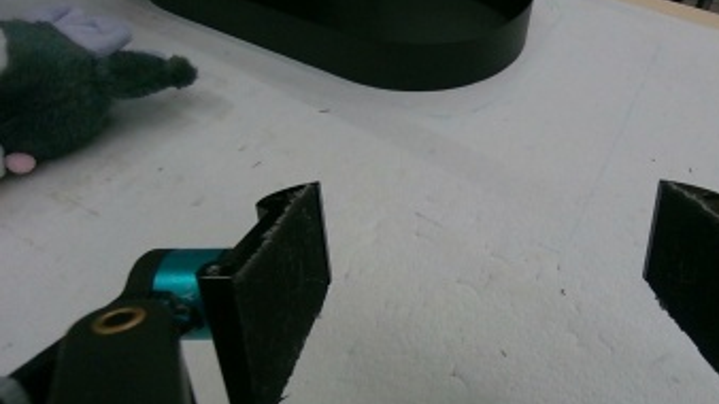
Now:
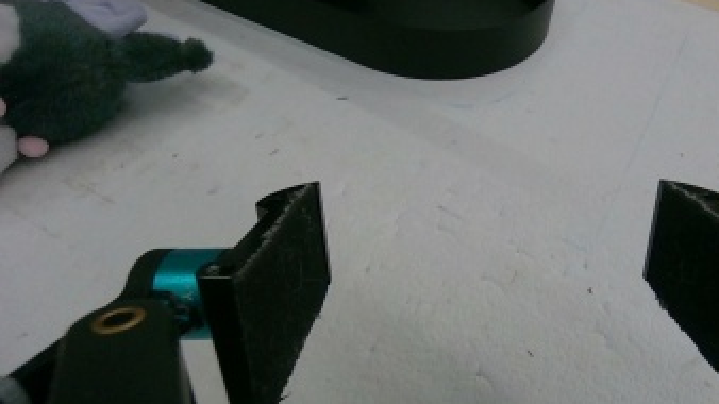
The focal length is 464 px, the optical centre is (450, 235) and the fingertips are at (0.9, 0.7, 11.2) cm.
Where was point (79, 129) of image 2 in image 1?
[65, 145]
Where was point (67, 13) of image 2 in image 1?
[53, 34]
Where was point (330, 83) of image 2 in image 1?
[313, 97]
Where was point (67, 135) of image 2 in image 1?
[53, 150]
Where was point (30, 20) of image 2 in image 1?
[18, 40]
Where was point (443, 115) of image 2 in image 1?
[422, 126]
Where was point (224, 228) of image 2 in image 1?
[208, 238]
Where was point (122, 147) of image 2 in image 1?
[108, 162]
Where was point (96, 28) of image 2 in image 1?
[82, 47]
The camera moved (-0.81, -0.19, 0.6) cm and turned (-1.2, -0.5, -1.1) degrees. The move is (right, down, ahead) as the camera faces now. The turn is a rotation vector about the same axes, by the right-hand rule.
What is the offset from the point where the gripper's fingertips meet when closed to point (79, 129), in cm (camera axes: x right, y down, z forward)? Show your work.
Match in image 1: (65, 145)
Lens distortion: small
Corrected for the turn = (65, 145) rotated by (1.2, 0.5, 1.1) degrees = (72, 128)
Disparity in x = 72 - 79 = -7 px, too small to triangulate
Estimated depth ~ 20.7 cm
Right of the camera ~ -16.7 cm
Down from the camera ~ -4.8 cm
From the fingertips = (right, down, depth) - fingertips = (-16.7, -4.8, 20.7) - (0.9, 0.7, 11.2) = (-17.6, -5.5, 9.5) cm
Is that point where the fingertips would close? no
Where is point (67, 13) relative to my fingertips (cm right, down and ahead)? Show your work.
Match in image 1: (53, 34)
Lens distortion: small
Corrected for the turn = (53, 34) rotated by (1.2, 0.5, 1.1) degrees = (60, 16)
Disparity in x = 60 - 67 = -7 px, too small to triangulate
Estimated depth ~ 19.3 cm
Right of the camera ~ -16.1 cm
Down from the camera ~ -9.3 cm
From the fingertips = (right, down, depth) - fingertips = (-16.1, -9.3, 19.3) - (0.9, 0.7, 11.2) = (-17.0, -10.0, 8.1) cm
Is that point where the fingertips would close? no
